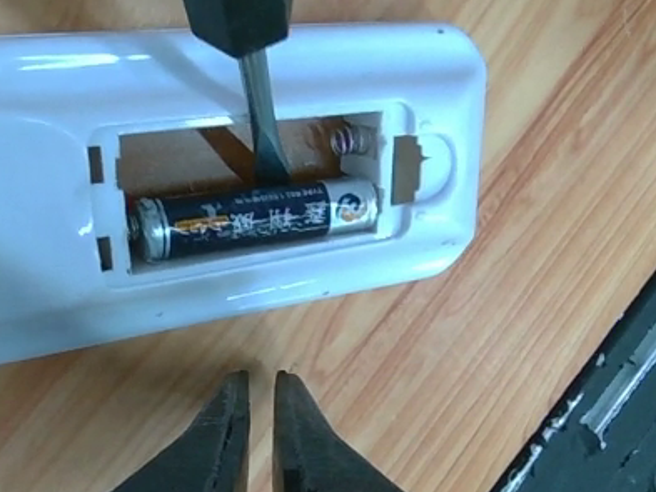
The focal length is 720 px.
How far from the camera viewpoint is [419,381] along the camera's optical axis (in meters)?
0.176

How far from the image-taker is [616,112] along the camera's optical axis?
18.5 cm

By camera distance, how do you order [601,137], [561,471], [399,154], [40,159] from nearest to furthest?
1. [40,159]
2. [399,154]
3. [601,137]
4. [561,471]

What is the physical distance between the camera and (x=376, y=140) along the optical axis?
0.128 meters

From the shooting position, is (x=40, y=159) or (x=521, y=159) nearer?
(x=40, y=159)

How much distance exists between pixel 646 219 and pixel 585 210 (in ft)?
0.081

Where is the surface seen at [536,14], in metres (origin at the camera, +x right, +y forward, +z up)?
(0.045, 0.165, 0.050)

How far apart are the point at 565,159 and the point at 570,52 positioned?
0.025 meters

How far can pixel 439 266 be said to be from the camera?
0.143 m

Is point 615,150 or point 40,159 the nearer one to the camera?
point 40,159

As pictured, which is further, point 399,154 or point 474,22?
point 474,22

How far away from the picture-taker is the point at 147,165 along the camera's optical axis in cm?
12.1

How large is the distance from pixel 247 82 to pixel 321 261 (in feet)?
0.118

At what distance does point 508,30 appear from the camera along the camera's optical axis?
162 millimetres

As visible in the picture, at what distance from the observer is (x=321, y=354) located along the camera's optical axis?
0.159 meters

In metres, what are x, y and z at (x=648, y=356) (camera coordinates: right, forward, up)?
(0.093, 0.216, -0.032)

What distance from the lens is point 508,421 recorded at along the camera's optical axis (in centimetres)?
19.6

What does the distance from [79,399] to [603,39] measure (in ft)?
0.465

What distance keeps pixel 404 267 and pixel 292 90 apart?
0.041m

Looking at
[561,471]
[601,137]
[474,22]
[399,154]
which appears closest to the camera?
[399,154]

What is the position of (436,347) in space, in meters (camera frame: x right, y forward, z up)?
(0.026, 0.176, -0.025)

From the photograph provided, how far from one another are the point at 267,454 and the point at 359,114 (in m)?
0.078

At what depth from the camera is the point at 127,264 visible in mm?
111
